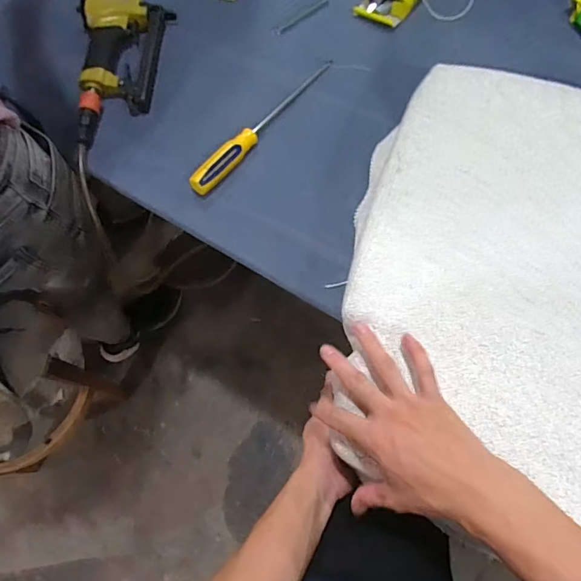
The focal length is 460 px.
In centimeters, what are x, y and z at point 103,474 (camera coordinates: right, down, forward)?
(-49.1, 48.1, 119.7)

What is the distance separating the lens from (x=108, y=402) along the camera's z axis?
1.225 m

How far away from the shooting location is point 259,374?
1.275 m

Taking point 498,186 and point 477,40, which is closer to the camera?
point 498,186

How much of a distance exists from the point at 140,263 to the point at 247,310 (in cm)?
35.0

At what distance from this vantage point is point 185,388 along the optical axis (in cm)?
126.2

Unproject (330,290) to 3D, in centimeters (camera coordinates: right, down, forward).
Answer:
(5.0, 0.0, 56.9)

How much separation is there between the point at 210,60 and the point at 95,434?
973mm

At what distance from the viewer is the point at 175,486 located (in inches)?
47.86

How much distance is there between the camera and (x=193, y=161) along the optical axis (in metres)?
0.641

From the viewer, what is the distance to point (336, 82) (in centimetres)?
67.3

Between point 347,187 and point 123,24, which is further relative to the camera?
point 123,24

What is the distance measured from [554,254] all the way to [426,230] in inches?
5.14

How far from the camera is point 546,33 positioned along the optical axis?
70.3 cm

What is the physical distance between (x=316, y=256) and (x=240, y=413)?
0.779 metres

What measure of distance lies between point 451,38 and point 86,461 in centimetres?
124.8

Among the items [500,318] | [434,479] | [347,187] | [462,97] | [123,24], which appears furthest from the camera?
[123,24]

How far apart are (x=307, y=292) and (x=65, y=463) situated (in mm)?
989

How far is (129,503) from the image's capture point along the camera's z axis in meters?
1.197

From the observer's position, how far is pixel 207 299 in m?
1.323

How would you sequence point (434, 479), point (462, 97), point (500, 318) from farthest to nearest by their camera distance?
point (462, 97), point (500, 318), point (434, 479)

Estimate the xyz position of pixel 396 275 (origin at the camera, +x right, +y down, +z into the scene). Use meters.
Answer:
(0.111, -0.016, 0.482)
